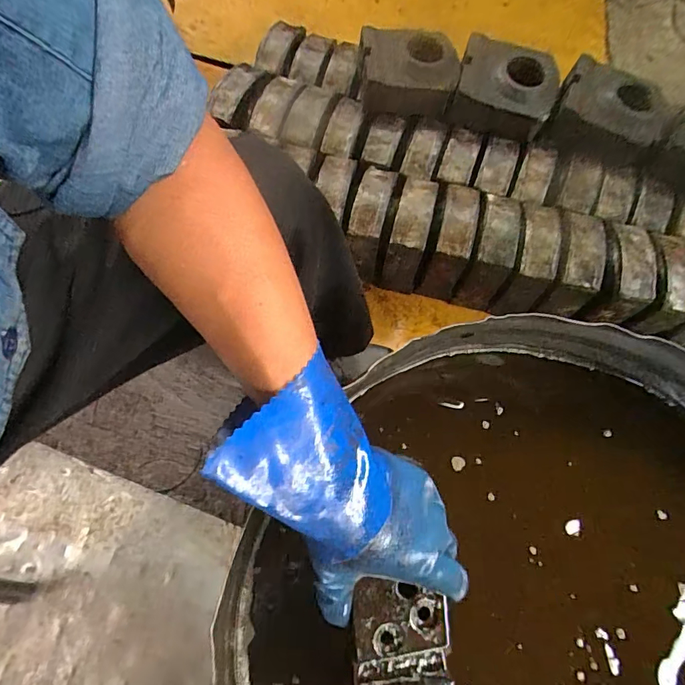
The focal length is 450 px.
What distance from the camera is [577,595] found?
17.47 inches

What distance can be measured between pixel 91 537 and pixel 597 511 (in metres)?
0.72

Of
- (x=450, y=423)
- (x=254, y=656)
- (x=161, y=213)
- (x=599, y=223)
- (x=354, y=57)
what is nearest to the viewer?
(x=161, y=213)

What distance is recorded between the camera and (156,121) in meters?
0.24

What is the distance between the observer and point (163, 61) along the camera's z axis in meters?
0.23

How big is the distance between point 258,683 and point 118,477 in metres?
0.46

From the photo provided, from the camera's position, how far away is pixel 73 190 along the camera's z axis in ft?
0.80

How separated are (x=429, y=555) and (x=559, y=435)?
0.27 meters

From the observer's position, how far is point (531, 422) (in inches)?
20.05

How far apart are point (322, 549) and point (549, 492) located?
29.5 cm

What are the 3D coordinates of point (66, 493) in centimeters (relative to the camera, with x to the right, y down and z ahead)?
(-45.4, 24.7, 74.1)

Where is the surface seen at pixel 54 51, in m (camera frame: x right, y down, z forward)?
(-0.127, -0.128, 0.199)

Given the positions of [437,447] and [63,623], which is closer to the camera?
[437,447]

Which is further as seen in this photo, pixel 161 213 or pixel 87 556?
pixel 87 556

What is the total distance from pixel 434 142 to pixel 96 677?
3.450 feet

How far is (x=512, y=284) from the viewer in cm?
81.5

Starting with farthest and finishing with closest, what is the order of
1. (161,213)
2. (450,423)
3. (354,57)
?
(354,57) → (450,423) → (161,213)

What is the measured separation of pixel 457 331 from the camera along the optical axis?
18.29 inches

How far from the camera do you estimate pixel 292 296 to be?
0.30m

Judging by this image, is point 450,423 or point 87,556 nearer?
point 450,423

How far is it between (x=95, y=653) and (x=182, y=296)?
0.67 meters

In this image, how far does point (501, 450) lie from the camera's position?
493 mm

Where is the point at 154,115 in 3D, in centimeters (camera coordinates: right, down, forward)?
(-9.8, -11.8, 23.4)
